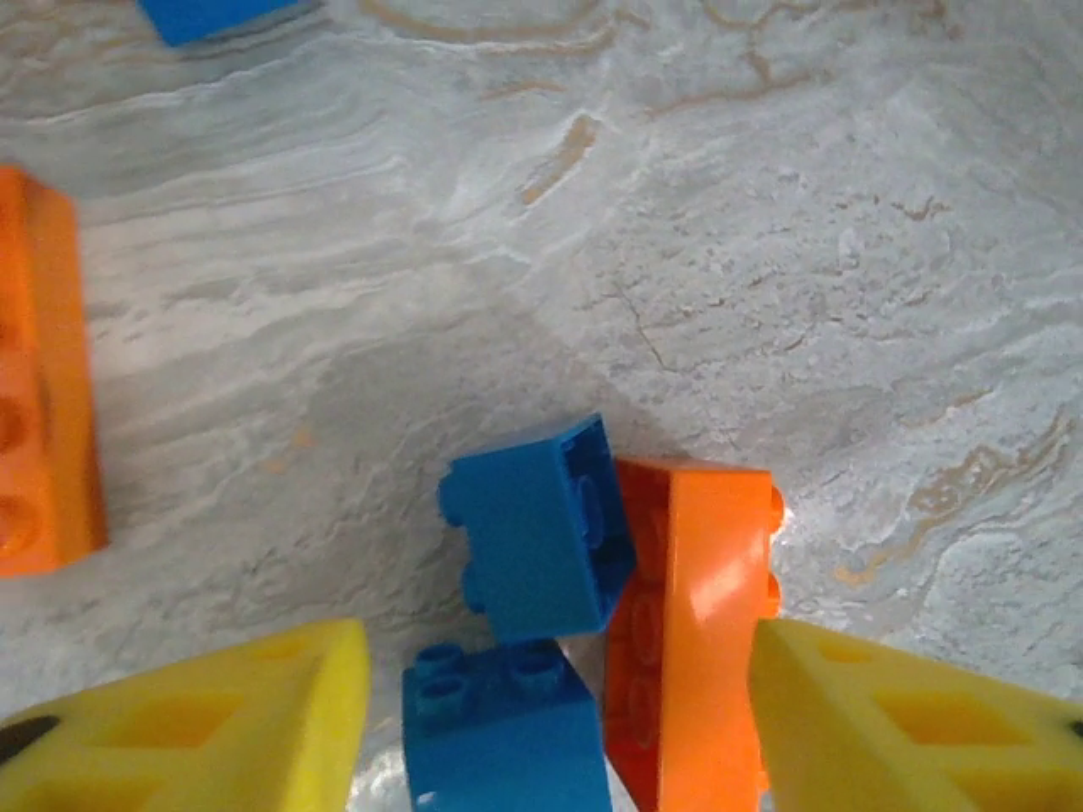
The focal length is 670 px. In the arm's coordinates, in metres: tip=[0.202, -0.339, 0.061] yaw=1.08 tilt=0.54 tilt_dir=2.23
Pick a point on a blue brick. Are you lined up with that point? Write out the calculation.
Blue brick: pixel (501, 731)
Going straight down, the gripper lands at: (540, 631)
Error right in the image ≈ -0.006 m
Error up in the image ≈ -0.017 m
Image right, in the arm's axes = (cos(yaw), sin(yaw)) = (cos(1.08), sin(1.08)) = (0.471, 0.882)
Image up, in the arm's axes = (-sin(yaw), cos(yaw)) = (-0.882, 0.471)
Move = error right × image right + error up × image up = -0.006 × (0.471, 0.882) + (-0.017) × (-0.882, 0.471) = (0.012, -0.013) m
New position = tip + move = (0.202, -0.339) + (0.012, -0.013) = (0.214, -0.352) m
Distance to move = √(0.012² + (-0.013)²) = 0.018 m
Lined up (within 0.02 m)? 0.018 < 0.02, so yes
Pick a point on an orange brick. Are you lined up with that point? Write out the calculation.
Orange brick: pixel (51, 486)
Going straight down, the gripper lands at: (540, 631)
Error right in the image ≈ -0.076 m
Error up in the image ≈ 0.023 m
Image right, in the arm's axes = (cos(yaw), sin(yaw)) = (cos(1.08), sin(1.08)) = (0.471, 0.882)
Image up, in the arm's axes = (-sin(yaw), cos(yaw)) = (-0.882, 0.471)
Move = error right × image right + error up × image up = -0.076 × (0.471, 0.882) + 0.023 × (-0.882, 0.471) = (-0.056, -0.056) m
New position = tip + move = (0.202, -0.339) + (-0.056, -0.056) = (0.146, -0.395) m
Distance to move = √((-0.056)² + (-0.056)²) = 0.079 m
Lined up (within 0.02 m)? 0.079 ≥ 0.02, so no
